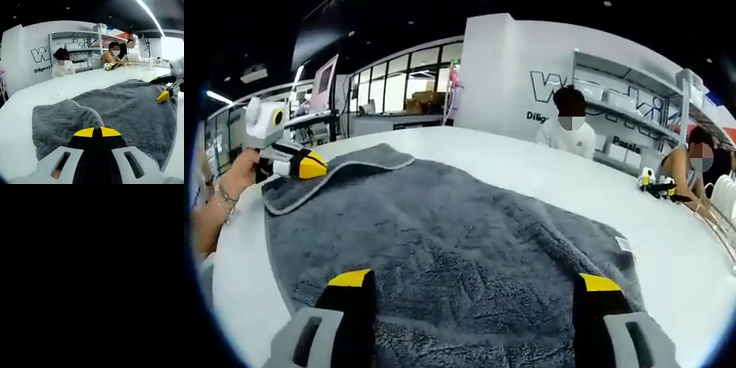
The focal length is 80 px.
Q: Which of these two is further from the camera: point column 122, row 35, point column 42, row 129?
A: Point column 122, row 35
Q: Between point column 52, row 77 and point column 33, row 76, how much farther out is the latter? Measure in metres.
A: 0.76 metres
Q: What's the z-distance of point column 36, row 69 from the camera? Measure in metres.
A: 1.97 metres
